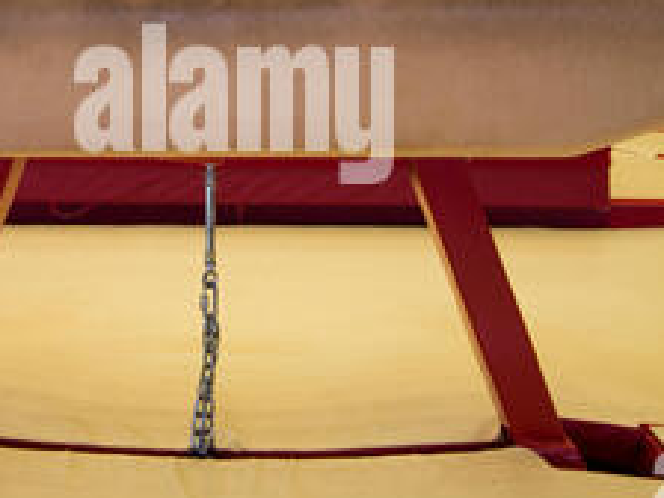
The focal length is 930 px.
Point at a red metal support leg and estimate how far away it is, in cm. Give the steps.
Position in the image: (490, 309)
Edge pixels: (431, 161), (558, 466)
Apparent size = sqrt((558 - 431)^2 + (466 - 161)^2) = 330 px
Real size: about 52.3 cm
Distance from the camera = focal length * real size / apparent size = 930 * 52.3 / 330 = 147.4 cm
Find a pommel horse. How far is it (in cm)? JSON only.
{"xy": [31, 102], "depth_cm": 133.0}
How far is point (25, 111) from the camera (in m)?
1.334
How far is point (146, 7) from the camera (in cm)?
128.1
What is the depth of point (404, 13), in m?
1.286
